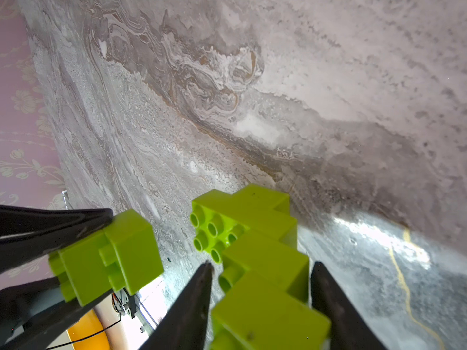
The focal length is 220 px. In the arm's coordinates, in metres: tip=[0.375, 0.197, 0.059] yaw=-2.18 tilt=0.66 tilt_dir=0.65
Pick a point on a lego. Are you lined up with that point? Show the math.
Lego: at (256, 254)
Spot straight below the gripper: (308, 221)
Gap right in the picture ≈ -0.001 m
Gap up in the picture ≈ 0.009 m, after correcting for the viewing angle (in raw pixels, the point is below the landing spot)
Picture right, in the arm's axes = (cos(yaw), sin(yaw)) = (cos(-2.18), sin(-2.18)) = (-0.572, -0.820)
Picture up, in the arm's axes = (-sin(yaw), cos(yaw)) = (0.820, -0.572)
Move = gap right × picture right + gap up × picture up = -0.001 × (-0.572, -0.820) + 0.009 × (0.820, -0.572) = (0.008, -0.004) m
New position = tip + move = (0.375, 0.197) + (0.008, -0.004) = (0.383, 0.193) m
Length of the move = √(0.008² + (-0.004)²) = 0.009 m
Lined up (within 0.02 m)? 0.009 < 0.02, so yes
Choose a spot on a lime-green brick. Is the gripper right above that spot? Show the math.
Lime-green brick: at (114, 259)
Spot straight below the gripper: (308, 221)
Gap right in the picture ≈ -0.072 m
Gap up in the picture ≈ -0.010 m
Picture right, in the arm's axes = (cos(yaw), sin(yaw)) = (cos(-2.18), sin(-2.18)) = (-0.572, -0.820)
Picture up, in the arm's axes = (-sin(yaw), cos(yaw)) = (0.820, -0.572)
Move = gap right × picture right + gap up × picture up = -0.072 × (-0.572, -0.820) + (-0.010) × (0.820, -0.572) = (0.033, 0.065) m
New position = tip + move = (0.375, 0.197) + (0.033, 0.065) = (0.408, 0.262) m
Length of the move = √(0.033² + 0.065²) = 0.073 m
Lined up (within 0.02 m)? 0.073 ≥ 0.02, so no
